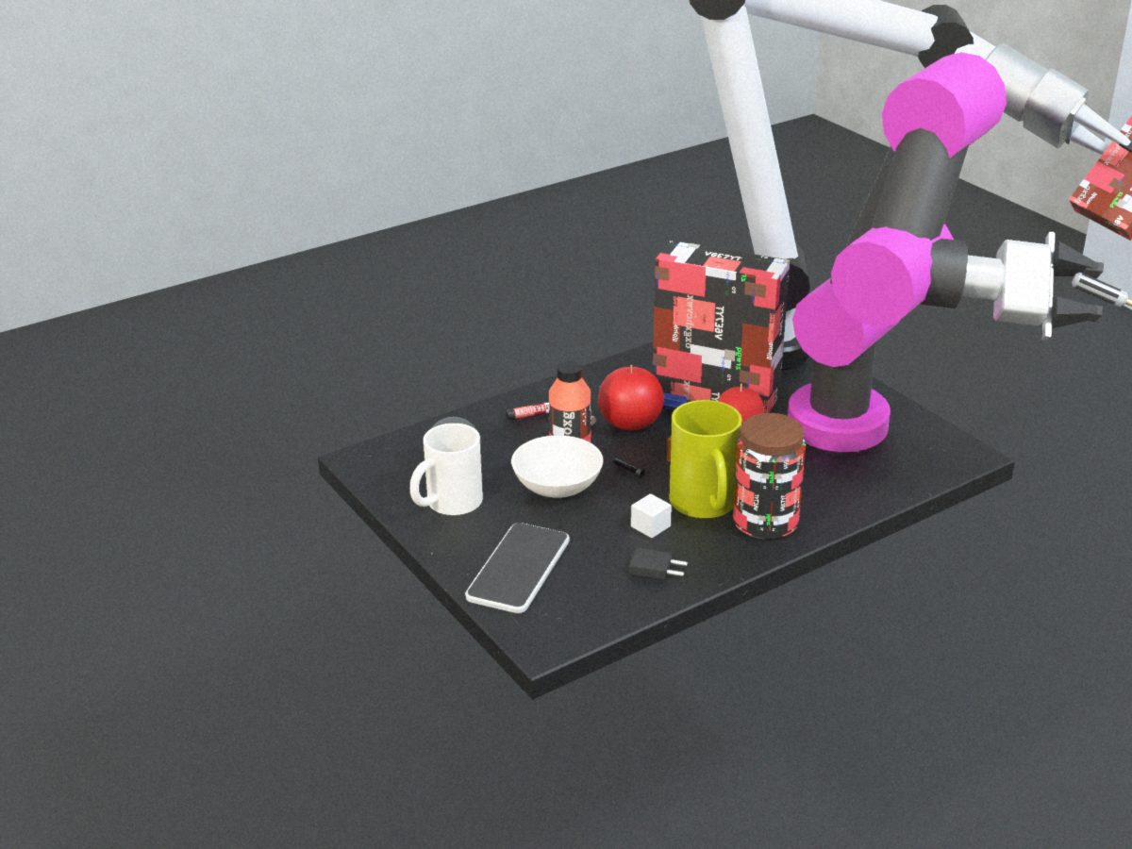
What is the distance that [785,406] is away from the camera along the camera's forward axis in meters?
1.96

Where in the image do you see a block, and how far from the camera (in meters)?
[651,515], 1.705 meters

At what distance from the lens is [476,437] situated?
5.749 feet

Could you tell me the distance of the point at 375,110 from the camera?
12.896 feet

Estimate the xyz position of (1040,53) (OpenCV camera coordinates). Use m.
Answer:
(1.263, -0.989, 3.981)

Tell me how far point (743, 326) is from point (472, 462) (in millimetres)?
403

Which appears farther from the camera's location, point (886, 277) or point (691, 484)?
point (691, 484)

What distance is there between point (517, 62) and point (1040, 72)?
93.64 inches

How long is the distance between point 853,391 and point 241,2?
2301mm

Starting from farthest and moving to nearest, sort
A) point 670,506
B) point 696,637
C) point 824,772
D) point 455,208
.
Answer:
point 455,208
point 696,637
point 824,772
point 670,506

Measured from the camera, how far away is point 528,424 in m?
1.93

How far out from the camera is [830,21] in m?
1.87

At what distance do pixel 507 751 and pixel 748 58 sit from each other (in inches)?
46.43

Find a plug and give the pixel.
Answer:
[653, 563]

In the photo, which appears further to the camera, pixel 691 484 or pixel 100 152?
pixel 100 152

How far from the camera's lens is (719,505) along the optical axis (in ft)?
5.60

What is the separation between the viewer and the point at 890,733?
2439mm

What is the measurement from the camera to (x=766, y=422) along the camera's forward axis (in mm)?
1687

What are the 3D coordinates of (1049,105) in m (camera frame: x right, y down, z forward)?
(0.608, -0.401, 1.877)
